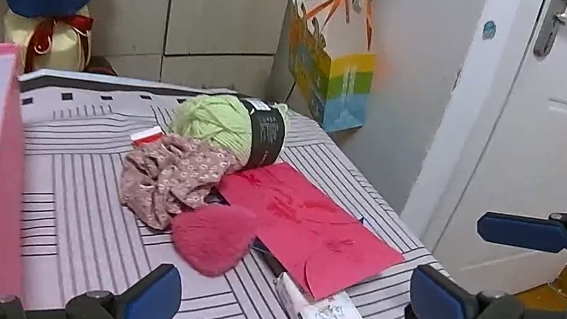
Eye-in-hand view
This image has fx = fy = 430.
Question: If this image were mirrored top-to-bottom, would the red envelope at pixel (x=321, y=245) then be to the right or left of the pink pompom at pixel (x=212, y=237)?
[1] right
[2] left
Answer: 1

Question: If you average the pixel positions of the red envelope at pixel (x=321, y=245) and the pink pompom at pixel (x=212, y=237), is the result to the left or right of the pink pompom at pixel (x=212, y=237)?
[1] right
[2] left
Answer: 1

